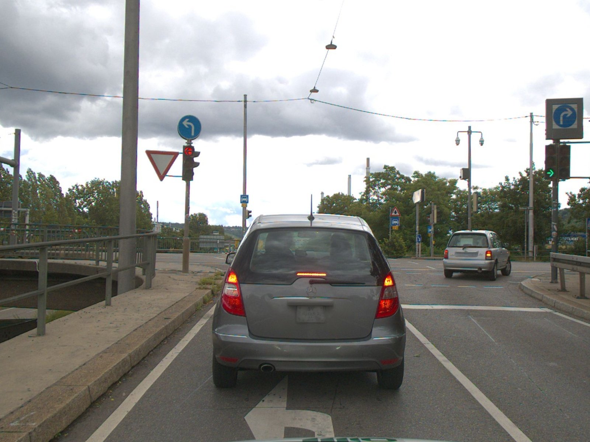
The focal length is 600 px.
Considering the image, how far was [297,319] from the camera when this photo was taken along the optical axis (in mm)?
5205

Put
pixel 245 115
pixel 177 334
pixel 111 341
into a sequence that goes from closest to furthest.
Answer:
pixel 111 341, pixel 177 334, pixel 245 115

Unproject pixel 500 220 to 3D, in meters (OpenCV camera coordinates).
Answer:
(18.02, -0.05, 51.68)

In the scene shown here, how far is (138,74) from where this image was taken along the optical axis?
11757mm

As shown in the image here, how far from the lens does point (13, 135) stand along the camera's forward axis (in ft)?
136

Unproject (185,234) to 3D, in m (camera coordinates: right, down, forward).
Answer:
(-7.04, 0.83, 38.55)

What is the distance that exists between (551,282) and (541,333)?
7358 mm

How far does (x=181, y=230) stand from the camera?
38667 mm

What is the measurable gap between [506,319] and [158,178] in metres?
8.85

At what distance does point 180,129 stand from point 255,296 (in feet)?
36.0

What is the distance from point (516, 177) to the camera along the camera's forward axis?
50383 mm

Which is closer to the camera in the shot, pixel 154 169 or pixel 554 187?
pixel 154 169

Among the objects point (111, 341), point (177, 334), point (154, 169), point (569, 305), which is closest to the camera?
point (111, 341)

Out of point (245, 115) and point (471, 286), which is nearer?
point (471, 286)

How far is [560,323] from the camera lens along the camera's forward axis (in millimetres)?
9372

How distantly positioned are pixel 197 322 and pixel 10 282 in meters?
11.8

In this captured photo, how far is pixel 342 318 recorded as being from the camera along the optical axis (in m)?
5.01

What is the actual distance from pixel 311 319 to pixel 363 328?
0.45 m

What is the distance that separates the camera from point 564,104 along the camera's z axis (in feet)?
49.7

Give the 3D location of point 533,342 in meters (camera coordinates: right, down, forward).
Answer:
(3.14, 1.53, 7.71)

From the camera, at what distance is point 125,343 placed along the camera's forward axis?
644cm

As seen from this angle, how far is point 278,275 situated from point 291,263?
0.50 metres

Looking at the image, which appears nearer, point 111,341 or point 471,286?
point 111,341
